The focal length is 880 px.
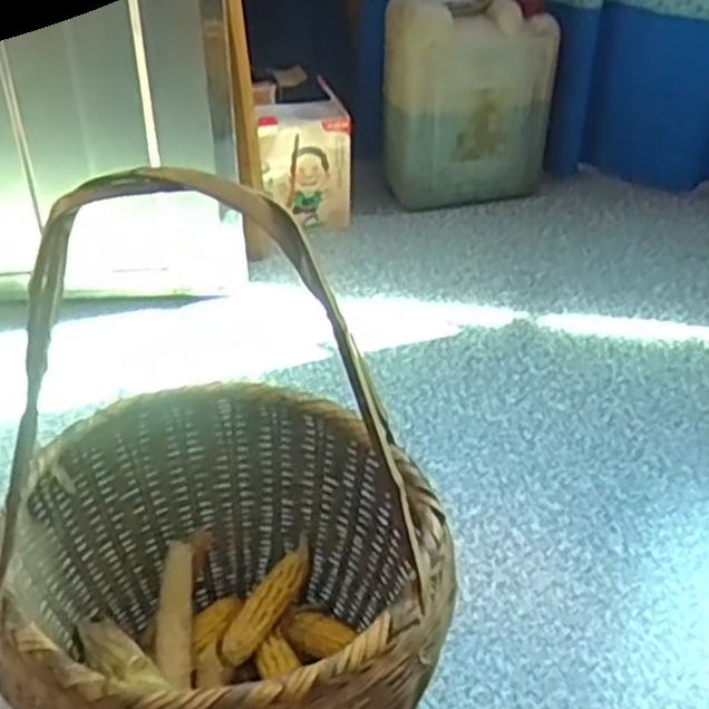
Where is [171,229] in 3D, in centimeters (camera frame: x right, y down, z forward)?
(-32.8, -22.4, 156.4)

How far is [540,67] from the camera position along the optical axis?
1.736 meters

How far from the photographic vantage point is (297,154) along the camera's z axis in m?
1.743

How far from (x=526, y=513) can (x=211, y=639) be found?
0.476m

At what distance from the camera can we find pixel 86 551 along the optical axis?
939mm

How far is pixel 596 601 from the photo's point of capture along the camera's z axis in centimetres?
107.9

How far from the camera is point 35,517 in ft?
2.837

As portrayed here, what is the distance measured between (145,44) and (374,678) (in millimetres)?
1059

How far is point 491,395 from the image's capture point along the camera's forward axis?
139.8cm

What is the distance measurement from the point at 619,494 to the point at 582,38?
3.437 feet

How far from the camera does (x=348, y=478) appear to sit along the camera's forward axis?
0.956 meters

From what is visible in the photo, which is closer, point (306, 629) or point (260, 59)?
point (306, 629)

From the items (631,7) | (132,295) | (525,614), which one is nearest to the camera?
(525,614)

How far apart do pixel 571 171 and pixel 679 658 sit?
4.153ft

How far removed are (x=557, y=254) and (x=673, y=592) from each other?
82.2 centimetres

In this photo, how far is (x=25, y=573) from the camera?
0.850 metres

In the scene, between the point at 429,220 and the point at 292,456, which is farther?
the point at 429,220

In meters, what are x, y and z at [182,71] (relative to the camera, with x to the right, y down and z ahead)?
(-0.270, -0.444, 1.375)

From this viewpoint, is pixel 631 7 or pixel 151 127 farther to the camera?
pixel 631 7

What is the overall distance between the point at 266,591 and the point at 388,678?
1.066ft

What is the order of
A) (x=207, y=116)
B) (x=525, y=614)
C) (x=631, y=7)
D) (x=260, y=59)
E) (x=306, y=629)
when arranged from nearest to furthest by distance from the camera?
(x=306, y=629) < (x=525, y=614) < (x=207, y=116) < (x=631, y=7) < (x=260, y=59)

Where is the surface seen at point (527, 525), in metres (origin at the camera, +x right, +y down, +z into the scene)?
(0.233, 0.230, 1.181)

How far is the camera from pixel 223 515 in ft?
3.331
